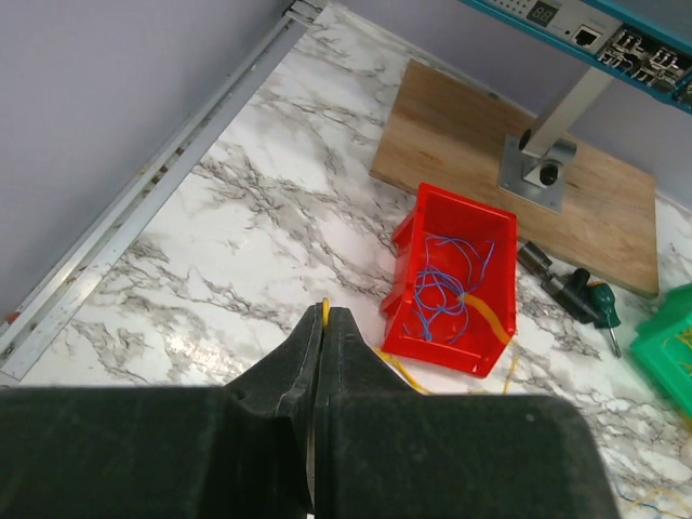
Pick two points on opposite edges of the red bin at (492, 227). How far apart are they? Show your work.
Real size ≈ 18.3 cm
Edge pixels: (432, 364), (476, 201)
Size in the image = √((476 - 432)² + (364 - 201)²) = 169 px
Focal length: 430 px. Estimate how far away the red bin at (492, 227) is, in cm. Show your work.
Depth = focal length × real size / size in the image = 430 × 18.3 / 169 = 46.6 cm
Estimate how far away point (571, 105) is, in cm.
47.2
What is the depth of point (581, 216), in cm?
59.7
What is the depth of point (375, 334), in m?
0.46
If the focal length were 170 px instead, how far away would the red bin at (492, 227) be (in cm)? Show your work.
Depth = focal length × real size / size in the image = 170 × 18.3 / 169 = 18.4 cm
